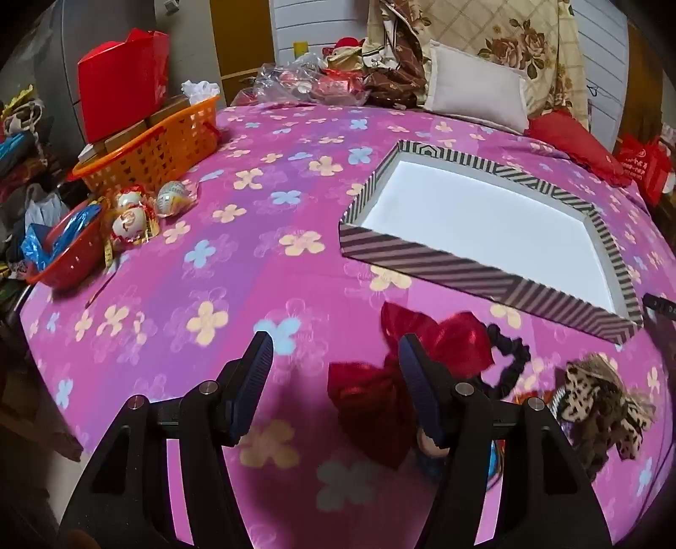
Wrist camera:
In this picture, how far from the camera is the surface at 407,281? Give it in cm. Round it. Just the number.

21

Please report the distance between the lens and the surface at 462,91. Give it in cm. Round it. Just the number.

65

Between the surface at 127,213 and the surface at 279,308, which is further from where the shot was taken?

surface at 127,213

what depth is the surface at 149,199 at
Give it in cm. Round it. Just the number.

29

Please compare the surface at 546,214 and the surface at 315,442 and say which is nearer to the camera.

surface at 315,442

